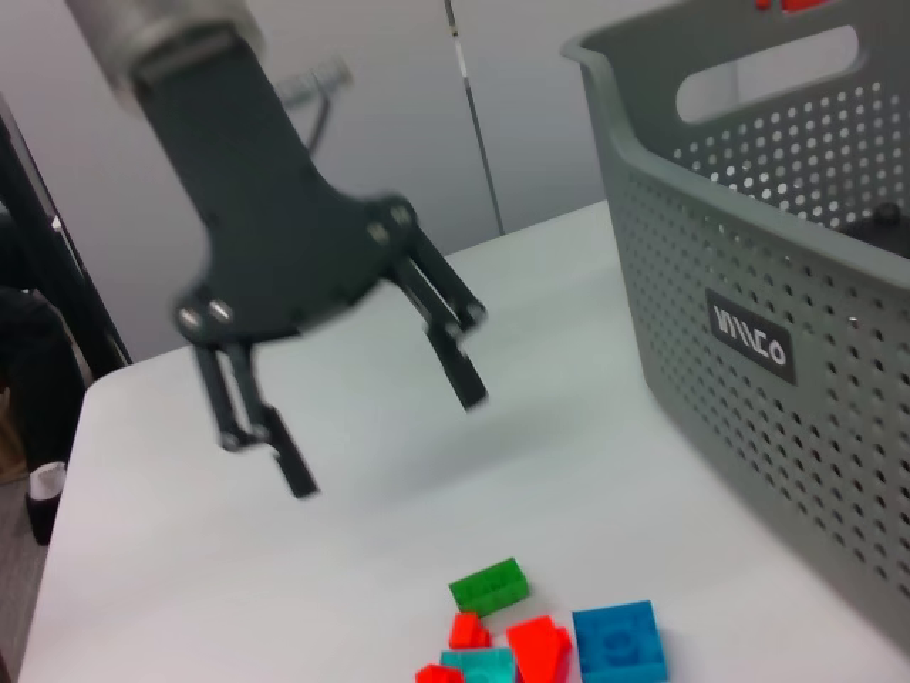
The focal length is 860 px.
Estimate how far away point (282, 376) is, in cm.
60.8
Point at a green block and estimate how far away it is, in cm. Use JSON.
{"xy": [486, 584], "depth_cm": 37.0}
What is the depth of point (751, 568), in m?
0.35
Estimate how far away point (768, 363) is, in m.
0.31
